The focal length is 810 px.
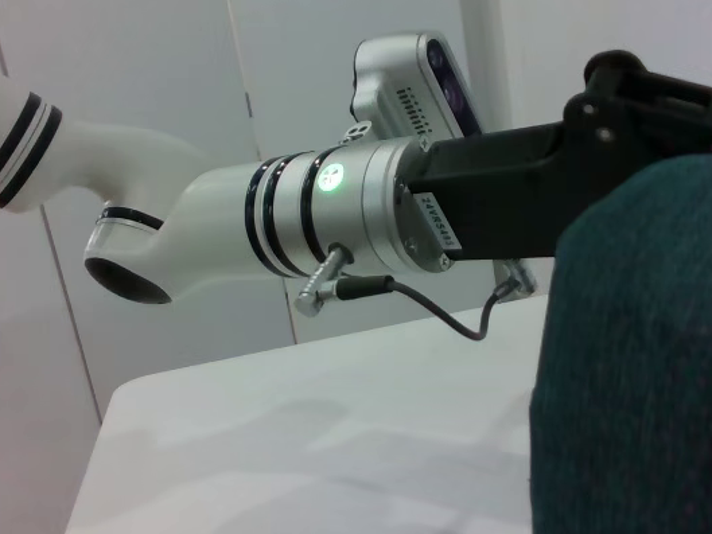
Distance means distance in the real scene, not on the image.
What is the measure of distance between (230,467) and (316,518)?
0.08 m

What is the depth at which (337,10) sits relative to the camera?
42.58 inches

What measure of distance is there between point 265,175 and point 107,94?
0.90 m

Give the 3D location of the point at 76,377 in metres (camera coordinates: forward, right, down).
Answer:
(1.262, -0.433, 0.171)

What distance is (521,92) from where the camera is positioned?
1064 millimetres

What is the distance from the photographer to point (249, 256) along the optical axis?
33.8cm

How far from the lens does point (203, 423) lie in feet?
1.62

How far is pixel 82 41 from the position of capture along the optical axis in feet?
3.69

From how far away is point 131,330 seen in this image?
1264mm

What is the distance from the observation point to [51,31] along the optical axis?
112.0 cm

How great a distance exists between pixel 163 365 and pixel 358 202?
105.4 centimetres

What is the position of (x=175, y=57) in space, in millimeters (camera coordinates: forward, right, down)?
(1133, -251, -293)

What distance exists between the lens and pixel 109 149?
37.7 cm

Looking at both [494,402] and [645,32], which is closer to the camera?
[494,402]

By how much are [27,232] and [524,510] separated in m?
1.02

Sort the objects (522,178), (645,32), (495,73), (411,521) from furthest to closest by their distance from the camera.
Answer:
(495,73) → (645,32) → (411,521) → (522,178)

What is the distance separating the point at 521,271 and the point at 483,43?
85.0cm

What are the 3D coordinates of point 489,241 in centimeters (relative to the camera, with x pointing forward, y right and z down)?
(29.0, 4.7, -0.9)

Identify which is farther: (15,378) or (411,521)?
(15,378)

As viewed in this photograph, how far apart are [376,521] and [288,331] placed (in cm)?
89.3

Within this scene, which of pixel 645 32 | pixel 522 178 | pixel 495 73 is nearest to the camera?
pixel 522 178

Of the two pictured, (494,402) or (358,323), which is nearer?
(494,402)

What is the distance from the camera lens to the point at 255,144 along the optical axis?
3.780 feet
